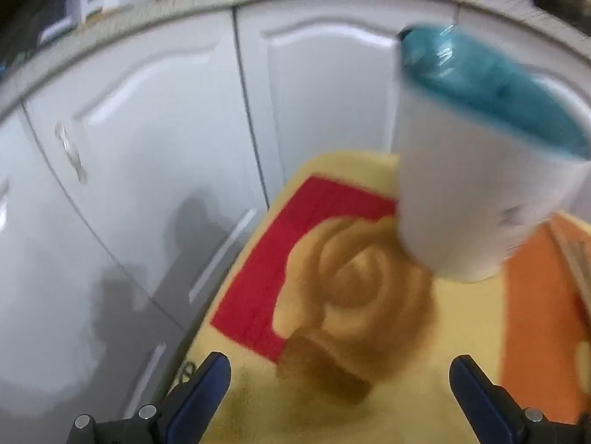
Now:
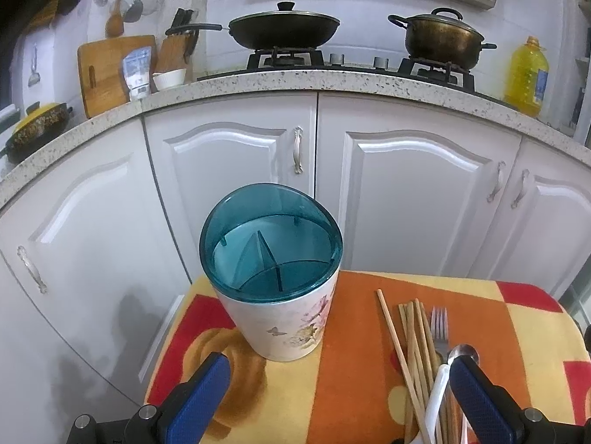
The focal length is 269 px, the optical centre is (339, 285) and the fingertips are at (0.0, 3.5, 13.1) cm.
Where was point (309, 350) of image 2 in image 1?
[492, 272]
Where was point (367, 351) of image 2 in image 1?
[550, 287]
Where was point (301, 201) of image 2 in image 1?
[513, 66]
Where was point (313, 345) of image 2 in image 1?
[496, 266]
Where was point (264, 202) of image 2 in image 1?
[470, 53]
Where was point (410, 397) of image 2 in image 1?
out of view
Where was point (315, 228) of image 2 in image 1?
[533, 102]
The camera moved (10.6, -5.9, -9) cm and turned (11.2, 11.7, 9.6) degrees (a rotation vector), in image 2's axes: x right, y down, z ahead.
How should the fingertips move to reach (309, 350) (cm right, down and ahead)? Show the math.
Same point in image 1: (492, 272)
Lens distortion: too large to triangulate
Estimated depth: about 27.8 cm
Right of the camera: about -3.2 cm
Down from the camera: about 6.9 cm
From the fingertips = (right, down, depth) - fingertips = (-3.2, 6.9, 27.8) - (0.0, 3.5, 13.1) = (-3.2, 3.4, 14.7) cm
Between the fingers? no
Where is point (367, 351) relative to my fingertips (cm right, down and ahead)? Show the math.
Same point in image 1: (550, 287)
Lens distortion: too large to triangulate
Estimated depth: about 28.8 cm
Right of the camera: about 3.1 cm
Down from the camera: about 7.3 cm
From the fingertips = (right, down, depth) - fingertips = (3.1, 7.3, 28.8) - (0.0, 3.5, 13.1) = (3.1, 3.8, 15.7) cm
Between the fingers? no
